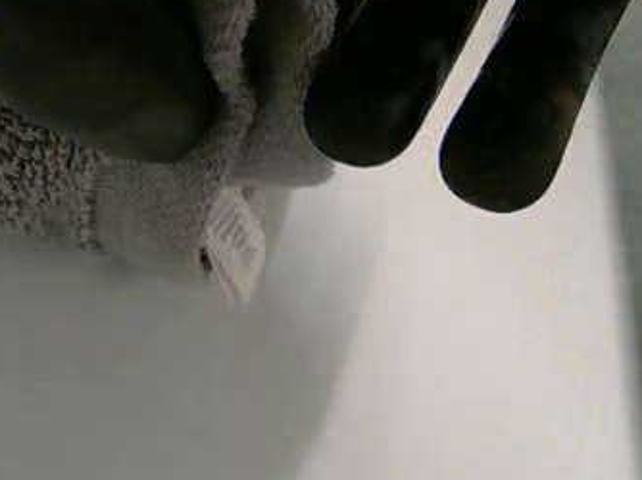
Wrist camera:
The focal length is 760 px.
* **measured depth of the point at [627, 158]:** 69.4 centimetres
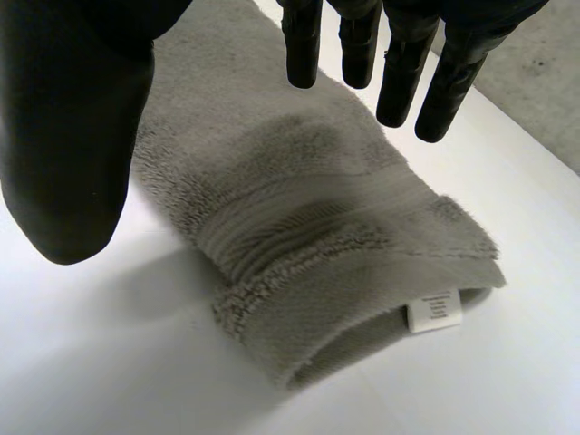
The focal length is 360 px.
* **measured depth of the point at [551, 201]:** 39.4 centimetres
